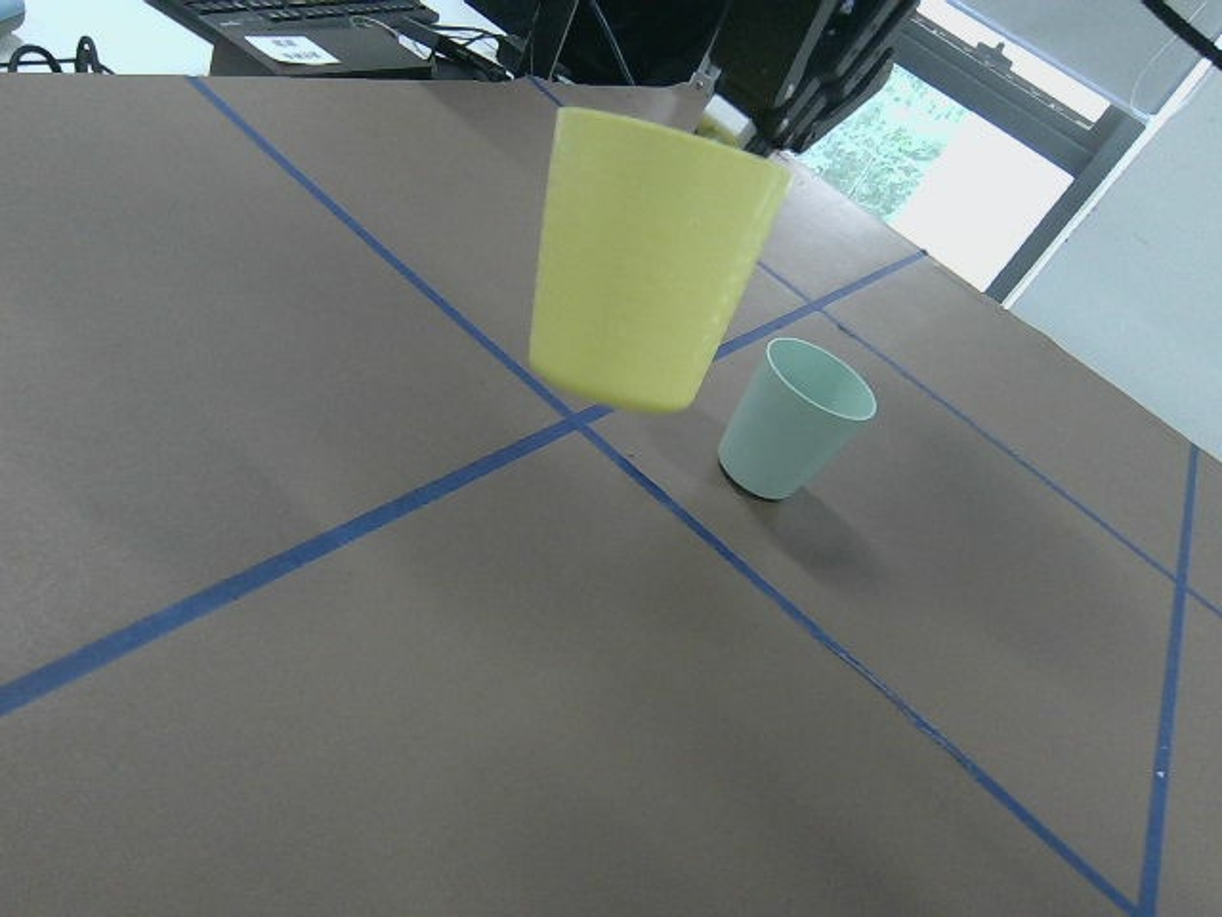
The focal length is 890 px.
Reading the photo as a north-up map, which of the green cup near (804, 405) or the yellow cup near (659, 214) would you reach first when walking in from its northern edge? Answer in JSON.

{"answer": "the yellow cup"}

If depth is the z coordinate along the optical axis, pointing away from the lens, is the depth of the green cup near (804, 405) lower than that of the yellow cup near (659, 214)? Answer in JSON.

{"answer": "no"}

